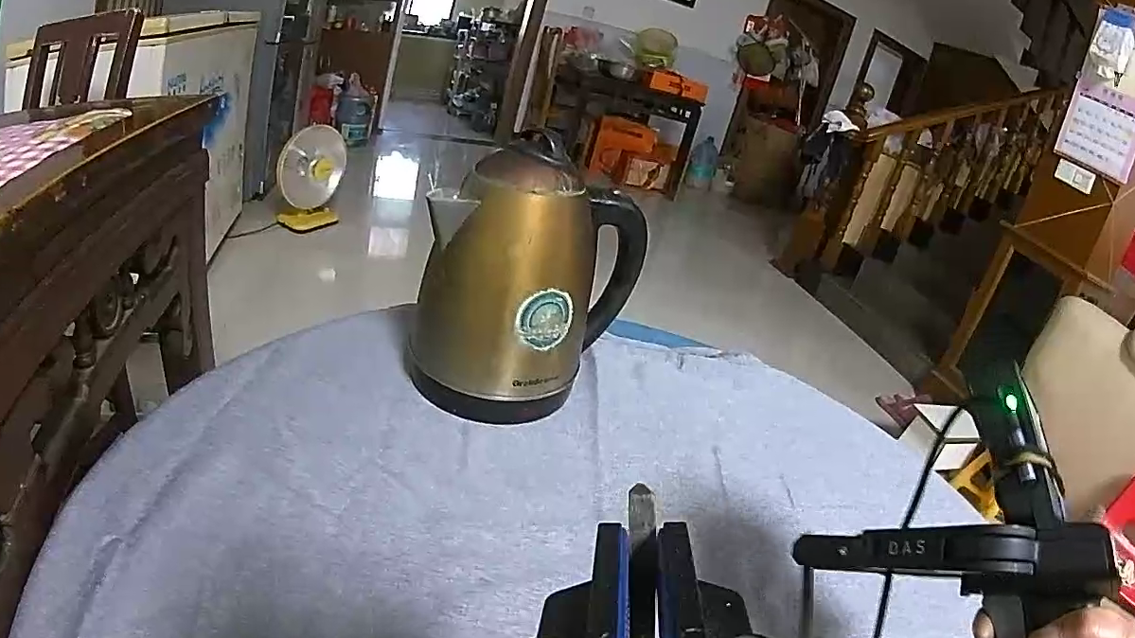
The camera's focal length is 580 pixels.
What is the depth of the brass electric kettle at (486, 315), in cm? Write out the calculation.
Physical span ≈ 23.0 cm
Edge pixels: (432, 403), (576, 169)
Apparent span = √((576 - 432)² + (403 - 169)²) = 275 px
Distance from the camera = focal length × physical span / apparent span = 580 × 23.0 / 275 = 48.5 cm
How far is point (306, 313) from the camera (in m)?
1.561
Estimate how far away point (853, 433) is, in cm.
65.5
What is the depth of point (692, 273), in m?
2.735
